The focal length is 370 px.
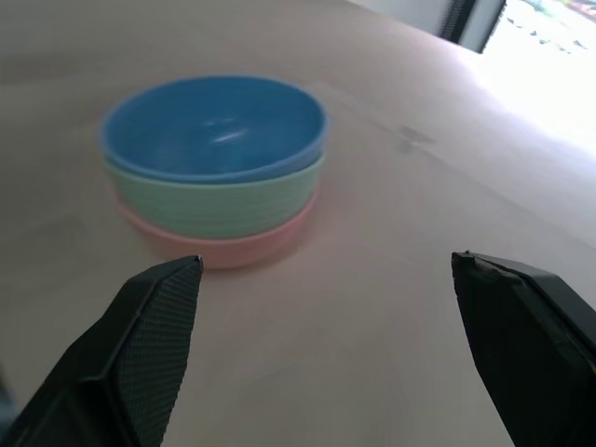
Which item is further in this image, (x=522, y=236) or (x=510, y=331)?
(x=522, y=236)

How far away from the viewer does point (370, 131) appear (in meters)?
0.399

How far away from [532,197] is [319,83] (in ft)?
0.893

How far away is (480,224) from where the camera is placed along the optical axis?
0.314 metres

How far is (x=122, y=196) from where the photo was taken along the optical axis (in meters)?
0.222

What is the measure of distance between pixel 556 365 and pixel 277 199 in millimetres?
170

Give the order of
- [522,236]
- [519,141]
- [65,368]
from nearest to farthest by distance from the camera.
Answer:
[65,368] → [522,236] → [519,141]

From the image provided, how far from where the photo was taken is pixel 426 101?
46.7cm

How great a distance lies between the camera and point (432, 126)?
426mm

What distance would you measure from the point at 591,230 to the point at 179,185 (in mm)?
362

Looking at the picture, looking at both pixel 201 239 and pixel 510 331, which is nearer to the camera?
pixel 510 331

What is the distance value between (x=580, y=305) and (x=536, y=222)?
31.2 centimetres

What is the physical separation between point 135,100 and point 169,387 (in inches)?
8.76

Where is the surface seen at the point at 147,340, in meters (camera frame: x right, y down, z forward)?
(-0.027, 0.022, 0.068)

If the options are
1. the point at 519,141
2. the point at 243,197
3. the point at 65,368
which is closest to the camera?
the point at 65,368

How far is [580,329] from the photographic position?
0.197 ft

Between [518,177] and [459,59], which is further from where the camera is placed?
[459,59]

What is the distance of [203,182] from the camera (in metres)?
0.190

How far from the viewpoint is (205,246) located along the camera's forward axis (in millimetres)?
218

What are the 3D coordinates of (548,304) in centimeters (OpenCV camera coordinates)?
(4.7, 1.5, 6.7)

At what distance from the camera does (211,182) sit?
191 millimetres

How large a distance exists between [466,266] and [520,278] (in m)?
0.019

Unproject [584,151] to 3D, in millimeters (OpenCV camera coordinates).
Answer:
(350, -86, 435)
